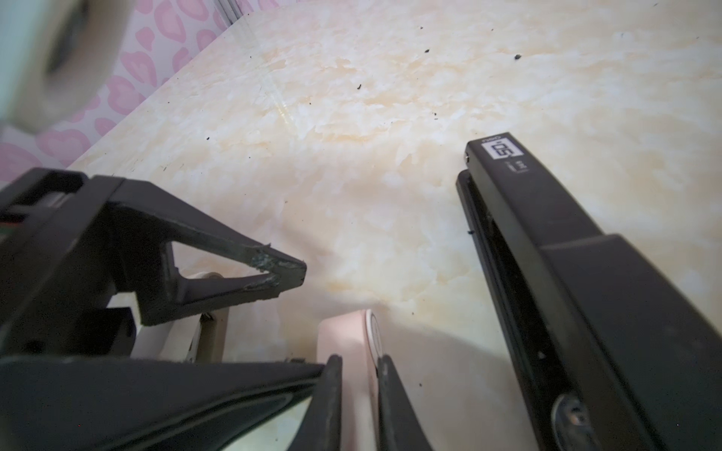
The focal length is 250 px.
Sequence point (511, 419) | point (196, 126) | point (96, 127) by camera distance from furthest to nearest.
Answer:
point (96, 127) → point (196, 126) → point (511, 419)

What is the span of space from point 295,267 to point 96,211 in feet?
0.24

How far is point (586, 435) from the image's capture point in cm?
9.0

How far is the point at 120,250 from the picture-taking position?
0.319 ft

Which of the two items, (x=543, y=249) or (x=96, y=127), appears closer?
(x=543, y=249)

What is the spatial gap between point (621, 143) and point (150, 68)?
0.74 m

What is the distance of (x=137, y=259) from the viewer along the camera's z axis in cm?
10.1

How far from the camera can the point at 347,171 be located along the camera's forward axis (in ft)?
0.69

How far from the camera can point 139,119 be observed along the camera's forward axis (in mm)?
404

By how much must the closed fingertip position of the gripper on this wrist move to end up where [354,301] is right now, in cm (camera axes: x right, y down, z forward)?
(-0.1, -0.8, 5.5)

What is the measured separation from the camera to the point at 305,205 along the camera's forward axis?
0.664ft

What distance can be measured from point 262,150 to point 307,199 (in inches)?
3.75

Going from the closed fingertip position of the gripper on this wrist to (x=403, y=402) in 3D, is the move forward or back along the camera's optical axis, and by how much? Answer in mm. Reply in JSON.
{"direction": "back", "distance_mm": 24}

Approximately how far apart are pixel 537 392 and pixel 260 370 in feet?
0.35

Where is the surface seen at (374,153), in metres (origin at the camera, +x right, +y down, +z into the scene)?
(0.013, -0.056, 0.212)

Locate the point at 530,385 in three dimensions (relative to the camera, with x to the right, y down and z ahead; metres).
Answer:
(0.071, 0.062, 0.104)

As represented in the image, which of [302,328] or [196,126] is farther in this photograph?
[196,126]

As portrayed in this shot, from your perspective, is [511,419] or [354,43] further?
[354,43]

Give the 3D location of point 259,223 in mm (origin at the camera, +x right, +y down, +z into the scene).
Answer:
(-81, -1, 206)

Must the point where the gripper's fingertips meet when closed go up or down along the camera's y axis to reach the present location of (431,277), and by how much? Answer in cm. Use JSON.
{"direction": "up", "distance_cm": 2.3}

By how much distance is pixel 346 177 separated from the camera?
20.6 centimetres

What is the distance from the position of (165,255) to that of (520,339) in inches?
6.15

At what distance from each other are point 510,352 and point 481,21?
31.5 cm

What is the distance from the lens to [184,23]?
55.2 centimetres

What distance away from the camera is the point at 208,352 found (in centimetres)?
14.8

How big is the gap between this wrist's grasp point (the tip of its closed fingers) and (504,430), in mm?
67

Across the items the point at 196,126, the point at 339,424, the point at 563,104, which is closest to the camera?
the point at 339,424
